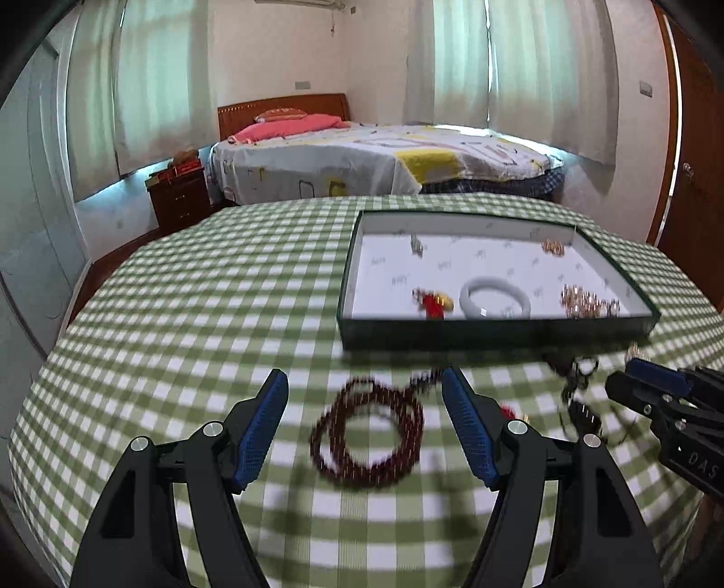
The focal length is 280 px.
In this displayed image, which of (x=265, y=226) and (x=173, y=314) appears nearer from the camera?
(x=173, y=314)

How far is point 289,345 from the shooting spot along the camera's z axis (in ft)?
0.695

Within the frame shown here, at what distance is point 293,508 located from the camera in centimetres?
11.4

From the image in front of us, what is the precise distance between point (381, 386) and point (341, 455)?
5.4 cm

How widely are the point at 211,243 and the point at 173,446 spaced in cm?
39.2

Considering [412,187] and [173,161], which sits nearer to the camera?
[412,187]

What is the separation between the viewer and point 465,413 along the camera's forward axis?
8.7 centimetres

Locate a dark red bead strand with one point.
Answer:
[369, 436]

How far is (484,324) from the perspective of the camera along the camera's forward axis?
176mm

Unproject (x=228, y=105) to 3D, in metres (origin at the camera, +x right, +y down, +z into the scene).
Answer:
(-1.199, -1.722, 1.740)

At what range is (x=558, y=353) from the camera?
18.8 centimetres

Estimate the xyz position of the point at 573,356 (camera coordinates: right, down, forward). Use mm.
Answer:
(176, 46, 183)

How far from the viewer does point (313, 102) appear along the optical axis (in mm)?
2179

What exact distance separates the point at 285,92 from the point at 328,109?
48.9cm

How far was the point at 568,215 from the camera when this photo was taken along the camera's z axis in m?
0.511

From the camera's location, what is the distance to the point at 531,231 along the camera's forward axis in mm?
336

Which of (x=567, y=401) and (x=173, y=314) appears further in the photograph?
(x=173, y=314)

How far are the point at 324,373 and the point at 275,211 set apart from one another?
36.6cm
